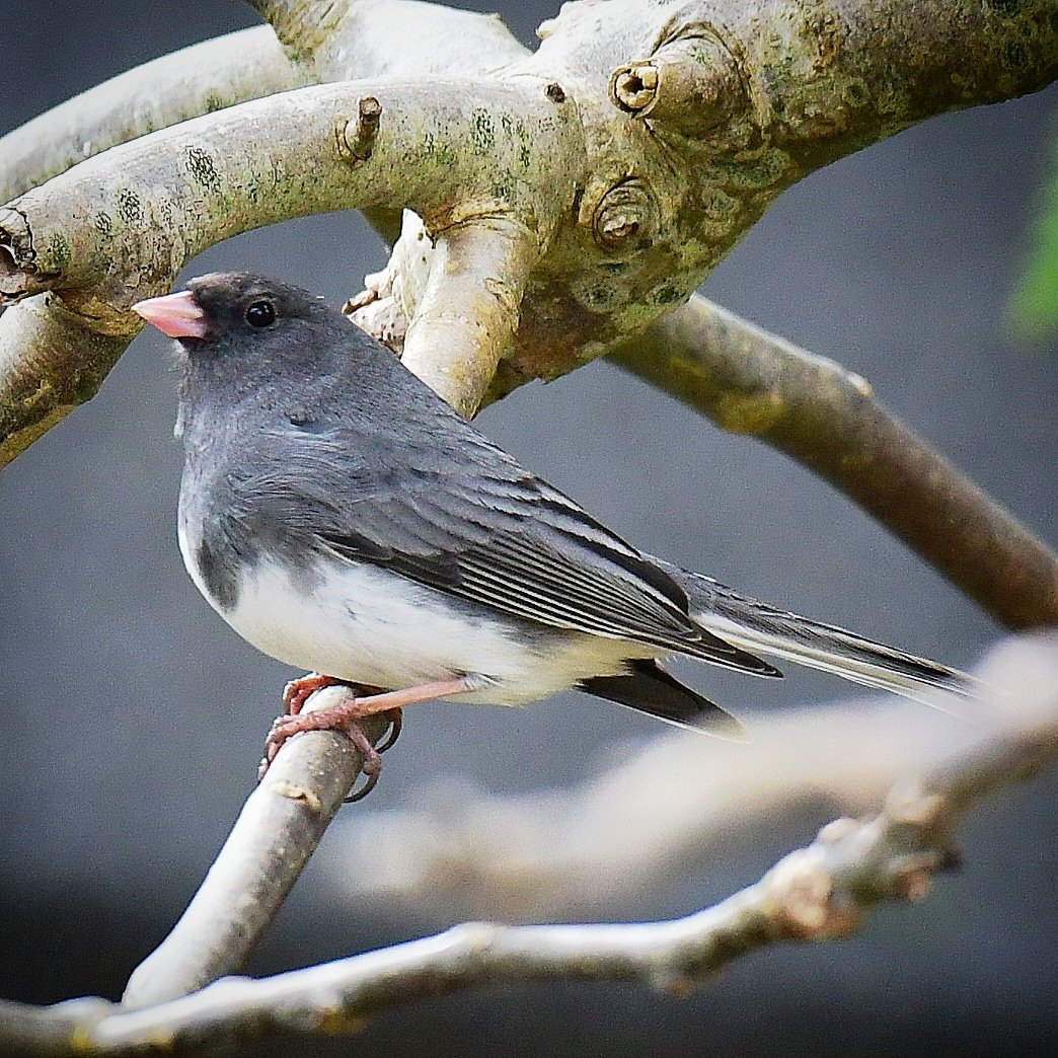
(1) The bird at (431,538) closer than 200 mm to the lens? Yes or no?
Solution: no
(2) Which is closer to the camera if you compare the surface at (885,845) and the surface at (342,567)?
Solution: surface at (885,845)
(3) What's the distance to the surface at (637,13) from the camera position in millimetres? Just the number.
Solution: 391
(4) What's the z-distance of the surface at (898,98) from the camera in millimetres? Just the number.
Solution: 384
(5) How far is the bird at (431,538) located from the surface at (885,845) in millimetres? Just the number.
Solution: 170
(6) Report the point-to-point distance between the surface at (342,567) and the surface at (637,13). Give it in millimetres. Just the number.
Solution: 118
